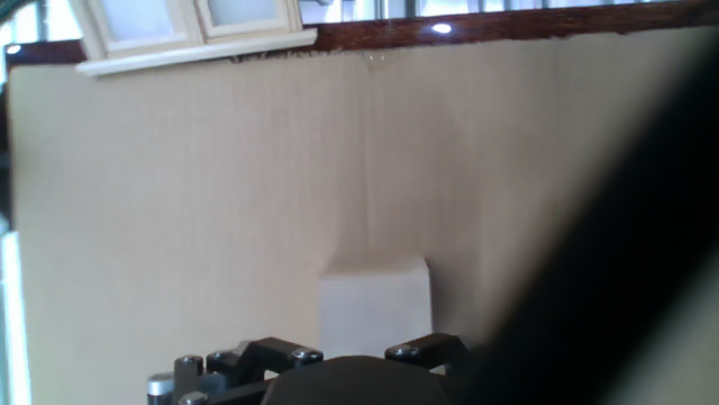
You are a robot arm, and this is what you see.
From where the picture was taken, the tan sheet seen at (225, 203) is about 321 millimeters away.
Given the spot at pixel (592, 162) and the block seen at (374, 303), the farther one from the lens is the spot at pixel (592, 162).
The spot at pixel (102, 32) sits 310 millimeters from the camera.
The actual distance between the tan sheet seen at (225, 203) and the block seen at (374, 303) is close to 125 millimeters.
